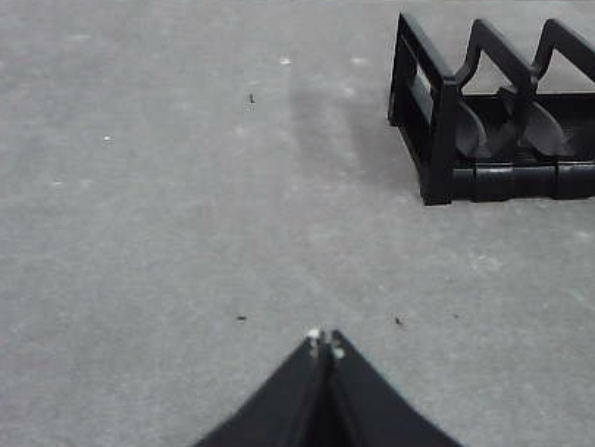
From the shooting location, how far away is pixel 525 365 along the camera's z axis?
0.948 ft

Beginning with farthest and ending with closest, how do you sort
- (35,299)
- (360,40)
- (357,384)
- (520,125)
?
1. (360,40)
2. (520,125)
3. (35,299)
4. (357,384)

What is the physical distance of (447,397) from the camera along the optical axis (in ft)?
0.898

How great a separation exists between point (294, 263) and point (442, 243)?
84 mm

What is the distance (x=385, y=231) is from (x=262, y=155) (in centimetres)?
11.1

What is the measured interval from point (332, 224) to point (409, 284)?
0.206 ft

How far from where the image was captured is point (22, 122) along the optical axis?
463 mm

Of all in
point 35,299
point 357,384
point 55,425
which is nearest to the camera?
point 357,384

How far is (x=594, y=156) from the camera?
0.397 m

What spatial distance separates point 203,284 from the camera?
0.329m

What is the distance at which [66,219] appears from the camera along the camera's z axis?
371mm

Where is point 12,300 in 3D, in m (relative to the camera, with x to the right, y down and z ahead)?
(-0.132, 0.036, 0.317)

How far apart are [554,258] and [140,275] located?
0.710 ft

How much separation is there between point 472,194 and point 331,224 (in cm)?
9.0

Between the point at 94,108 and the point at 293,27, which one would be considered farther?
the point at 293,27

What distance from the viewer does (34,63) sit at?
55.1 centimetres

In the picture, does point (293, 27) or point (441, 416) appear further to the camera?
point (293, 27)

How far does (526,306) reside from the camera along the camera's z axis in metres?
0.320

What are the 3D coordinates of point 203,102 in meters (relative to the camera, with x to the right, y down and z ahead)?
(-0.070, -0.091, 0.501)

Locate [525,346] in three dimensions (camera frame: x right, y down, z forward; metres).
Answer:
(0.103, 0.055, 0.298)

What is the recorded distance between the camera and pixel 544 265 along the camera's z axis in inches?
13.66

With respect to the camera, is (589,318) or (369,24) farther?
(369,24)

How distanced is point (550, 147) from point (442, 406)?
21.3 centimetres
